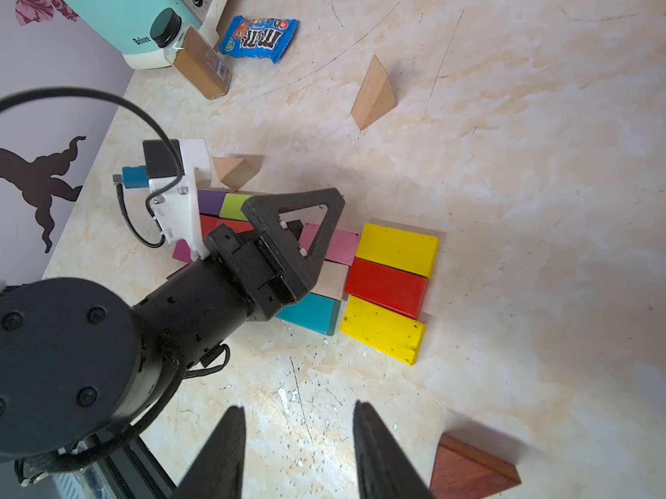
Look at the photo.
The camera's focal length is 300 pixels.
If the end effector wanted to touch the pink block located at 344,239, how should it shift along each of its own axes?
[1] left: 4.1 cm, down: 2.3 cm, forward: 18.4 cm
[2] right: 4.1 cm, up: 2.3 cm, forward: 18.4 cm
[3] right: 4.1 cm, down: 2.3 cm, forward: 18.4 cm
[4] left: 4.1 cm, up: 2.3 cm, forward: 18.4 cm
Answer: 3
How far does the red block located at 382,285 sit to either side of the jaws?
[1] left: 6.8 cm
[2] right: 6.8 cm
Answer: 2
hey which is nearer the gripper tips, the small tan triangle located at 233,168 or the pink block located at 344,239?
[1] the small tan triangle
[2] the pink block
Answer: 2
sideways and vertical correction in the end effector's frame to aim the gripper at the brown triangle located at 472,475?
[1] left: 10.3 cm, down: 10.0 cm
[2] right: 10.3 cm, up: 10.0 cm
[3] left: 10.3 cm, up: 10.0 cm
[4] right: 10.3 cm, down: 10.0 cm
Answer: 4
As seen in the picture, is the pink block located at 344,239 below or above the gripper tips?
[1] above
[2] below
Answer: 1
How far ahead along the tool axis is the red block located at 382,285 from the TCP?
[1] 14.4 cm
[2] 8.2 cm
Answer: 1
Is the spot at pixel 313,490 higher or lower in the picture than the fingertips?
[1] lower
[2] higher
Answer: 1
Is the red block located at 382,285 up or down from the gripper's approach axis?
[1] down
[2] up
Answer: 1
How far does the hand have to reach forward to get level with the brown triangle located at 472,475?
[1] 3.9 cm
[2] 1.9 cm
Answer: 1
